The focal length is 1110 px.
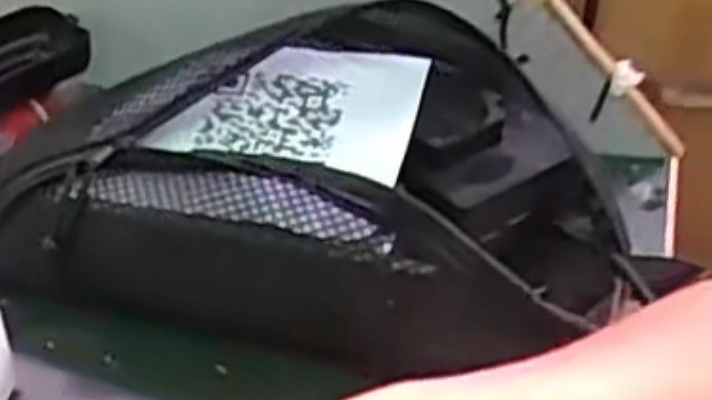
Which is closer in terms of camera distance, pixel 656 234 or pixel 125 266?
pixel 125 266

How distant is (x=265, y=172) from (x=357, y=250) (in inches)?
1.92

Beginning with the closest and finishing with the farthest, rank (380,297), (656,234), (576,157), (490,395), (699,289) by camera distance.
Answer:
(490,395) → (699,289) → (380,297) → (576,157) → (656,234)

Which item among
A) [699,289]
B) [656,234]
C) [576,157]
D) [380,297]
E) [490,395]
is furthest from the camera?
[656,234]

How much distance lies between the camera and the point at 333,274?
1.399 ft

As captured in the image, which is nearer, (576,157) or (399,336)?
(399,336)

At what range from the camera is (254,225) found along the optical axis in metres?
0.425

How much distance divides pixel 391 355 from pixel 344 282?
3.7 cm

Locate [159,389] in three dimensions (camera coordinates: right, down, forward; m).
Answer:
(-0.080, 0.077, 0.442)

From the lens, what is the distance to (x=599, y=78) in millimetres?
526

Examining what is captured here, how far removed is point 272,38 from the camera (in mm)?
490

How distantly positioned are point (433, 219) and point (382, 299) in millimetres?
42

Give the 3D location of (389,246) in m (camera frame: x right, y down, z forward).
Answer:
(0.012, 0.017, 0.415)

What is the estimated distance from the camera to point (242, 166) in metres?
0.436

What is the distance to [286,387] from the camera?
44.8 centimetres

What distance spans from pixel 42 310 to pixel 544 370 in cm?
24.1

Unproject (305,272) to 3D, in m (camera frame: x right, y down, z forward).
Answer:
(-0.020, 0.028, 0.429)

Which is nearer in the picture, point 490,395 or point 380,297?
point 490,395

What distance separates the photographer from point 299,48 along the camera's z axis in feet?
1.563

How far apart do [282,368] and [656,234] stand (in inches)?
7.67

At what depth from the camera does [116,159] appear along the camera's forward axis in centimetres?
44.8

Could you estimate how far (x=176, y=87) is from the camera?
468 millimetres

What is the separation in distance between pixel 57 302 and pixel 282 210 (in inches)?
4.36
